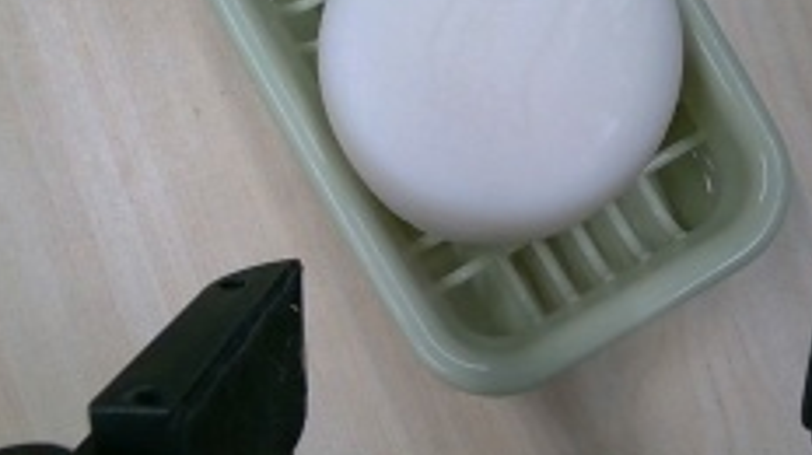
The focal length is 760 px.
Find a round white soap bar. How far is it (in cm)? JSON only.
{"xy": [502, 43], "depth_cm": 12.8}
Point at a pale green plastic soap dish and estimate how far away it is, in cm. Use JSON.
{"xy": [505, 313], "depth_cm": 16.5}
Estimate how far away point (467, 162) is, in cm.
12.8
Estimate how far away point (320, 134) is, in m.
0.151
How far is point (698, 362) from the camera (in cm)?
18.2
